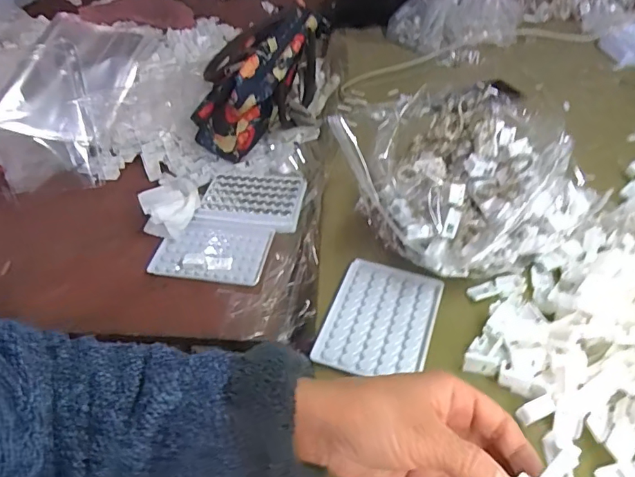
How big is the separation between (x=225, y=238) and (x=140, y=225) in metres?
0.113

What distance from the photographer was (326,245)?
1.803 ft

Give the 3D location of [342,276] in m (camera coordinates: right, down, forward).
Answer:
(0.025, 0.039, 0.506)

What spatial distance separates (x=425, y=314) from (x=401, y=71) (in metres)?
0.533

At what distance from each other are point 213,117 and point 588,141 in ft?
1.671

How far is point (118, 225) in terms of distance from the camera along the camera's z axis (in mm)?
625

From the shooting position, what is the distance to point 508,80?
0.835 meters

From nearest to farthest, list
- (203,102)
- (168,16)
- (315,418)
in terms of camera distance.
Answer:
(315,418), (203,102), (168,16)

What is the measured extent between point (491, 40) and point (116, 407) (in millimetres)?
898

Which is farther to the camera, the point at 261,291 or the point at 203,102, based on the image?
the point at 203,102

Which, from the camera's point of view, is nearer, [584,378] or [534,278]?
[584,378]

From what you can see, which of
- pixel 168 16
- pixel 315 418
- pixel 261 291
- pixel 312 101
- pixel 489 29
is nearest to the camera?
pixel 315 418

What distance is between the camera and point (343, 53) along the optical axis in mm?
952

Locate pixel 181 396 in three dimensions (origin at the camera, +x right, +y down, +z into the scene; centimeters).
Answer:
(-8.6, 9.9, 31.5)

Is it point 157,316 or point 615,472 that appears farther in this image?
point 157,316

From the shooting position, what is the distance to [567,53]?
91.3 cm

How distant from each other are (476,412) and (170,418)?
0.190m

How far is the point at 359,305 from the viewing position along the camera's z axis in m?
0.474

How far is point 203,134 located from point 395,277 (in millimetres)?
328

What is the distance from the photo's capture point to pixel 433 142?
0.509 metres

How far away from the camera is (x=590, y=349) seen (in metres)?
0.421

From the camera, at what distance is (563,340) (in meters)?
0.407

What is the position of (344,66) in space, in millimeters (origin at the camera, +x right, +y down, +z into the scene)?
(48, -309, 900)
